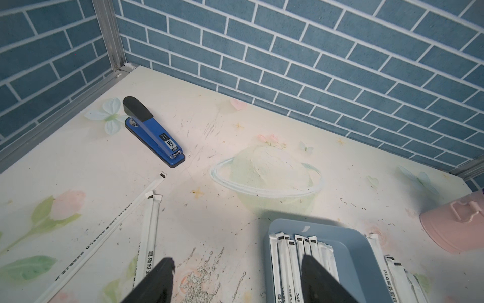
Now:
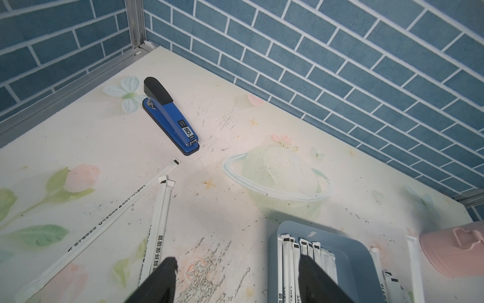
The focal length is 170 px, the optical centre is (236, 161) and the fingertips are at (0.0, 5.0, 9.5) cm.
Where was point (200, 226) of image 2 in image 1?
[190, 236]
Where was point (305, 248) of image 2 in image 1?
[302, 244]
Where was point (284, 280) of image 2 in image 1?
[282, 279]
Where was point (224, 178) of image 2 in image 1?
[213, 185]
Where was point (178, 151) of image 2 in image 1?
[164, 165]
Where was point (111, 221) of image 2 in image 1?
[99, 244]
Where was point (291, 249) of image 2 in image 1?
[286, 247]
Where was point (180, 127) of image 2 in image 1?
[162, 140]
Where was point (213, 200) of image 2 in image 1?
[202, 208]
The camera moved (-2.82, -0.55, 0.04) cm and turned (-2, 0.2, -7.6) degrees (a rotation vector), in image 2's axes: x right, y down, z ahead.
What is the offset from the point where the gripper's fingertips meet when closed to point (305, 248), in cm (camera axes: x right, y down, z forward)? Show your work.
In image 1: (302, 244)
Lens distortion: small
Corrected for the turn = (302, 244) rotated by (2, -0.2, 7.6) degrees = (289, 244)
Shift in x = 289 - 305 = -16 px
Pixels from centre = 289 - 236 = 53 px
Depth = (focal length * move right - pixels from centre * move ahead) / shift = (170 * (-2.82) - 53 * 0.04) / (-16) = (-479.4 - 2.12) / (-16) = -481.52 / (-16) = 30.1 cm
Right of the camera ~ 12.3 cm
Down from the camera ~ 14.3 cm
From the fingertips = (right, down, depth) - fingertips = (12.3, 14.3, 30.1) - (0.0, 5.0, 9.5) = (12.3, 9.3, 20.6) cm
Is that point where the fingertips would close? no
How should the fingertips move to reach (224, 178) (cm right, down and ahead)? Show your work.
In image 1: (213, 185)
Lens distortion: small
Corrected for the turn = (213, 185) rotated by (2, -0.2, 7.6) degrees = (210, 176)
Shift in x = 210 - 224 = -14 px
Pixels from centre = 210 - 236 = -26 px
Depth = (focal length * move right - pixels from centre * move ahead) / shift = (170 * (-2.82) - (-26) * 0.04) / (-14) = (-479.4 - (-1.04)) / (-14) = -478.36 / (-14) = 34.2 cm
Right of the camera ~ -2.3 cm
Down from the camera ~ 3.1 cm
From the fingertips = (right, down, depth) - fingertips = (-2.3, 3.1, 34.2) - (0.0, 5.0, 9.5) = (-2.3, -1.9, 24.7) cm
Is that point where the fingertips would close? no
